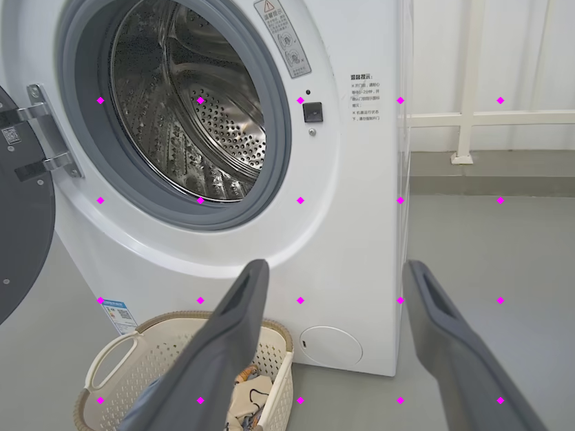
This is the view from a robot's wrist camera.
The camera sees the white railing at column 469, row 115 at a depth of 38.6 inches.
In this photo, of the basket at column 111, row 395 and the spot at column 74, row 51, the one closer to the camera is the spot at column 74, row 51.
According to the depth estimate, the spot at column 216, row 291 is 21.9 inches from the camera.
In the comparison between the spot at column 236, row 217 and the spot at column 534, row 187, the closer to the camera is the spot at column 236, row 217.
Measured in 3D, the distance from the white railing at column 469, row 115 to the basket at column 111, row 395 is 43.3 inches.
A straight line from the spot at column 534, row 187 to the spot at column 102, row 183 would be 45.0 inches long.
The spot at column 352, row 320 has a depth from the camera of 19.4 inches.
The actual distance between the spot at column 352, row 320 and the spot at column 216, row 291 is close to 8.7 inches.
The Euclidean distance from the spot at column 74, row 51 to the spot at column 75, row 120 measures 3.8 inches.
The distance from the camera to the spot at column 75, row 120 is 19.1 inches.
